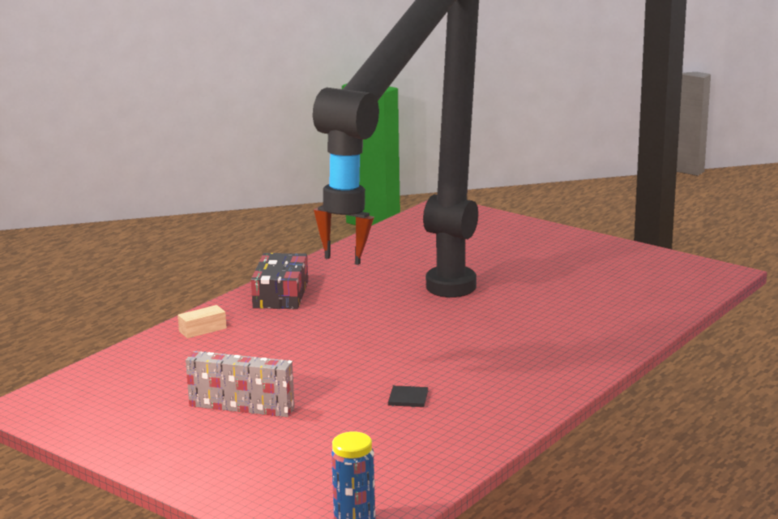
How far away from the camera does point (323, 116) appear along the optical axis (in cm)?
250.7

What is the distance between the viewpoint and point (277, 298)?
295.1 cm

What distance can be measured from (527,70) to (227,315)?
8.999ft

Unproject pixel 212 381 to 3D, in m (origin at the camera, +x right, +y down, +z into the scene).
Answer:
(-0.314, 0.217, 2.529)

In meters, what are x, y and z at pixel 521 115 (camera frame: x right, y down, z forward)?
(0.509, -0.553, 5.461)

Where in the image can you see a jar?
(353, 477)

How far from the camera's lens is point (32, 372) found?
161.31 inches

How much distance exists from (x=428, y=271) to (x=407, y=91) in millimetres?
2379

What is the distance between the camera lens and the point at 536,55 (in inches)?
212.02

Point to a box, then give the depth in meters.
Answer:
(240, 383), 2.515 meters

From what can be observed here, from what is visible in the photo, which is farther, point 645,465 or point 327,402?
point 645,465

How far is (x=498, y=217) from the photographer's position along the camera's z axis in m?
3.446

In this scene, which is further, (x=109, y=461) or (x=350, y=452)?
(x=109, y=461)

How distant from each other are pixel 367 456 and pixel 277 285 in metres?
0.869

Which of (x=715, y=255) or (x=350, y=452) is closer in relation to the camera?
(x=350, y=452)

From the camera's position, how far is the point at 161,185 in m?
5.267

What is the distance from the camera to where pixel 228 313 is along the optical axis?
9.657 ft

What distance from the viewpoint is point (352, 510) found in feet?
7.043

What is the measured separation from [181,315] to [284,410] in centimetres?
43.4
